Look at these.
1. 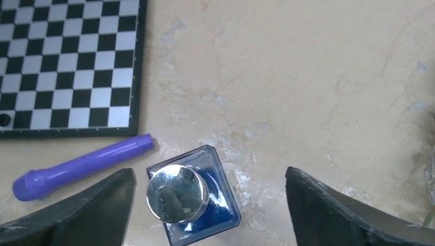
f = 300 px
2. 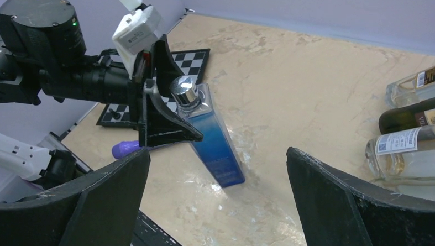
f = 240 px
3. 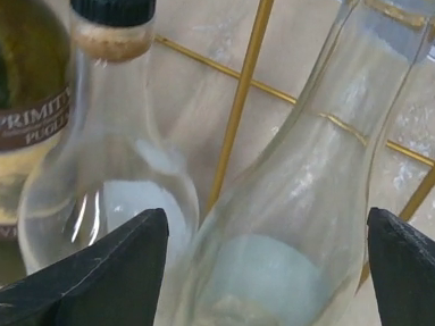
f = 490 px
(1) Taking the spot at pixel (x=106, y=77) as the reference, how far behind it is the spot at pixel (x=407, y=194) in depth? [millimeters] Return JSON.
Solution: {"value_mm": 159}
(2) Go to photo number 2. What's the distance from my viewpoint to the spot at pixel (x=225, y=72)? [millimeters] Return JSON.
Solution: {"value_mm": 756}
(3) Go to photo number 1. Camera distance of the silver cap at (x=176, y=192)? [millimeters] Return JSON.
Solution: {"value_mm": 172}
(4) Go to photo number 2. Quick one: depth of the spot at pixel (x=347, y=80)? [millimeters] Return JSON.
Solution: {"value_mm": 621}
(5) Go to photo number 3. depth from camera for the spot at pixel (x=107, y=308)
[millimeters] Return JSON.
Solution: {"value_mm": 98}
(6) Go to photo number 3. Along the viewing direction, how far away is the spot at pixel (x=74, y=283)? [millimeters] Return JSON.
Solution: {"value_mm": 89}
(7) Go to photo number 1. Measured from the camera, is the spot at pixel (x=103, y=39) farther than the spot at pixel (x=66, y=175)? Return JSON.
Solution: {"value": true}
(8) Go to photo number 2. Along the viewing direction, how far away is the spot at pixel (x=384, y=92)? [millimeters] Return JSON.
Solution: {"value_mm": 574}
